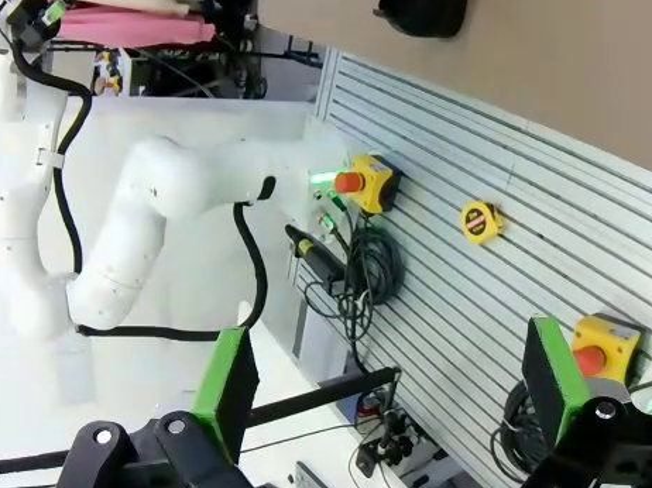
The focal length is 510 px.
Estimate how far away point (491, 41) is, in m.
0.54
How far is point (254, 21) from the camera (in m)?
3.15
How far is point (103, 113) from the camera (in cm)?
166.6
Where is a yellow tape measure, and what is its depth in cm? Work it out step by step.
Location: (481, 219)
Edges: (472, 201), (490, 239)
Apparent size = √((490 − 472)² + (239 − 201)²) = 42 px
Real size ≈ 6.1 cm
Distance from the camera = focal length × real size ÷ apparent size = 510 × 6.1 ÷ 42 = 74.1 cm
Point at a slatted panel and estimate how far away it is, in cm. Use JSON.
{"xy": [566, 261], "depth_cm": 63.2}
